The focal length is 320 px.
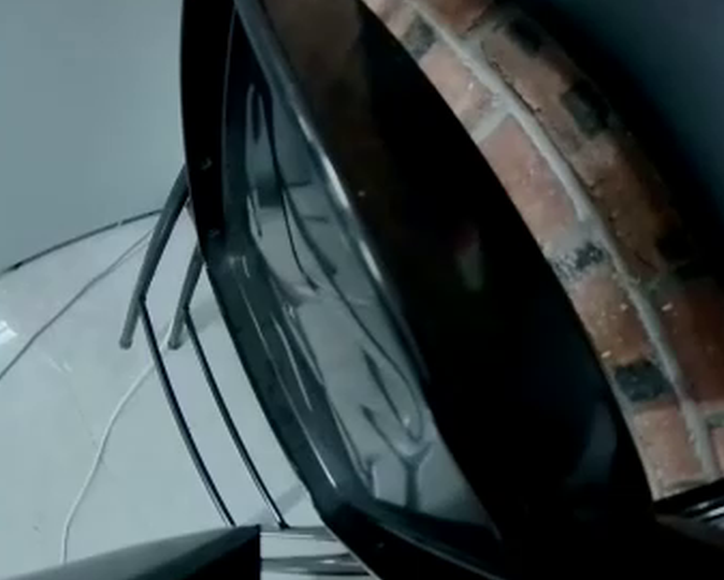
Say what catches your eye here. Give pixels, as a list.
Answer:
- seat (392,355)

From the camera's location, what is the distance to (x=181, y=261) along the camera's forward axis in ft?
2.37

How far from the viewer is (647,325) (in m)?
0.17

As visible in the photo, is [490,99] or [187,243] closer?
[490,99]

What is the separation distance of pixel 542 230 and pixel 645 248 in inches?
2.98

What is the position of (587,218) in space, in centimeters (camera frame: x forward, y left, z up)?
(19.5, -15.1, 5.7)

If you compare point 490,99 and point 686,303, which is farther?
point 490,99

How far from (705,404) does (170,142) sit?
2.811ft

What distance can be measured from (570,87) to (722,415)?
0.855ft

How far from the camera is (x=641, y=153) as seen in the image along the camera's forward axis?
0.16 metres

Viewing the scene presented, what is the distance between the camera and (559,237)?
0.703 feet

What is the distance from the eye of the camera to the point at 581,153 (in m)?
0.19

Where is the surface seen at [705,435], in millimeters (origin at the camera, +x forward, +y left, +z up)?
(143, -254, -98)

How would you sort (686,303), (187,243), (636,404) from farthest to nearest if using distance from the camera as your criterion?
(187,243) > (636,404) > (686,303)

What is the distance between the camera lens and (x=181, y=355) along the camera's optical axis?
639 millimetres

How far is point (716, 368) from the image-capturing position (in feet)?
0.45

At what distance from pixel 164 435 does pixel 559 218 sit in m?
0.74

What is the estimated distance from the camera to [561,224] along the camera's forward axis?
211 mm
